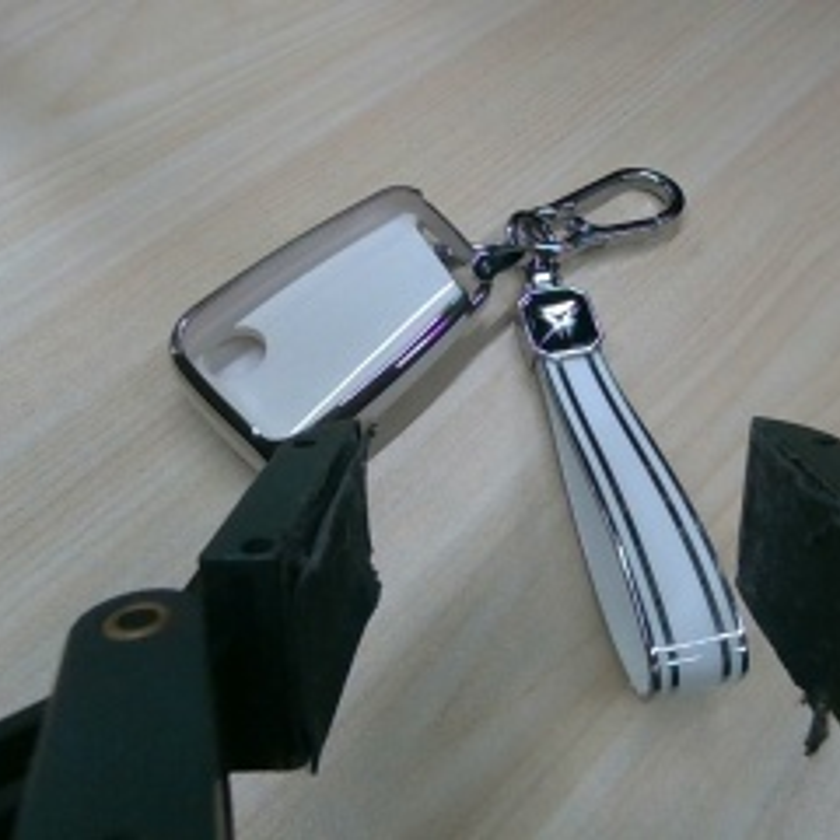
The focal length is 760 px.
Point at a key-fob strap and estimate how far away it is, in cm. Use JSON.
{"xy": [635, 526], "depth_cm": 13.2}
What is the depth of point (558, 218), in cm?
18.1
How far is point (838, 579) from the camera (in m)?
0.08
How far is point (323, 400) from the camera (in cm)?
14.6
